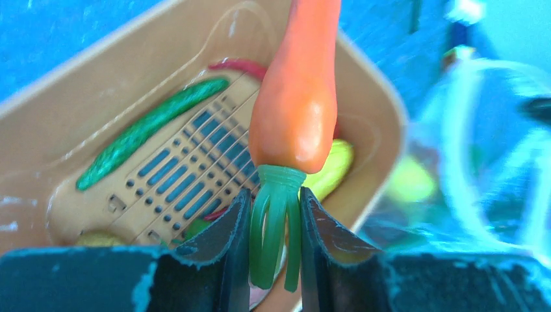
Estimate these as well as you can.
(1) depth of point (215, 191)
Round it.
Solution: The camera depth at point (215, 191) is 15 inches.
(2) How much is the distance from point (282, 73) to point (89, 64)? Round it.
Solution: The 3D distance between point (282, 73) and point (89, 64) comes to 7 inches.
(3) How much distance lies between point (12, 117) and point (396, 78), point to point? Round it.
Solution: The segment joining point (12, 117) and point (396, 78) has a length of 22 inches.
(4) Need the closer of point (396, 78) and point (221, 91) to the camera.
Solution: From the camera's viewpoint, the closer of point (396, 78) and point (221, 91) is point (221, 91).
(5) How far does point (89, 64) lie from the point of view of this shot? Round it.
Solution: The depth of point (89, 64) is 9 inches.
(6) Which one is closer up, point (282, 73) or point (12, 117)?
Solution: Of point (282, 73) and point (12, 117), the camera is closer to point (282, 73).
